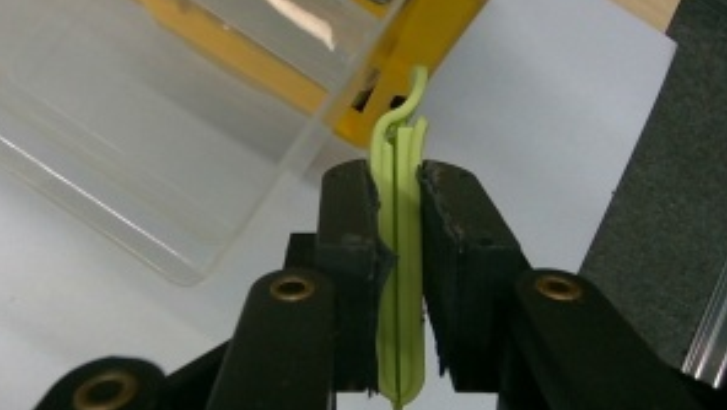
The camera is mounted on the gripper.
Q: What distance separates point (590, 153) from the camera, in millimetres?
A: 350 mm
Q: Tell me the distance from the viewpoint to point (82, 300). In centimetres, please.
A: 29.5 cm
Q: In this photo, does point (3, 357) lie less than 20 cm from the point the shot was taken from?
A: No
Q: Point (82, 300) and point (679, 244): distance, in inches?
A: 41.7 in
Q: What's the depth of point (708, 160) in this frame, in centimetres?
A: 106.3 cm
